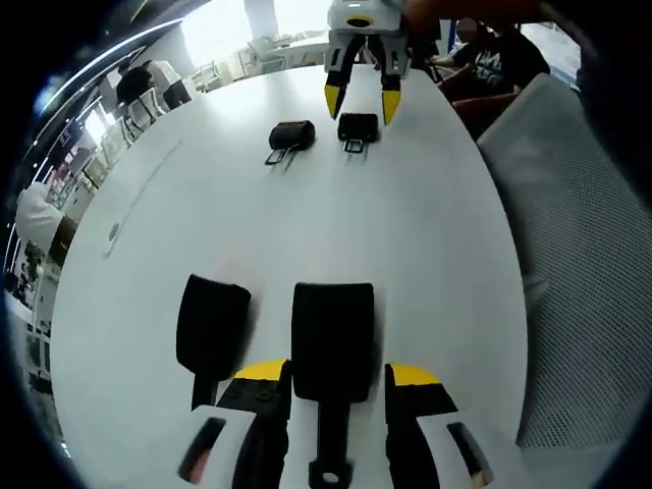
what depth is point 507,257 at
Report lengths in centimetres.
16.2 cm
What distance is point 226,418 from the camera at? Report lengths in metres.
0.051 m
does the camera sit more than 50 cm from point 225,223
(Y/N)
N
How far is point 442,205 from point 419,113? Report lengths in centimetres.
20.3 cm
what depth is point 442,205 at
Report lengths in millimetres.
192 mm
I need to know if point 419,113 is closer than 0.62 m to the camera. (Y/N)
Y
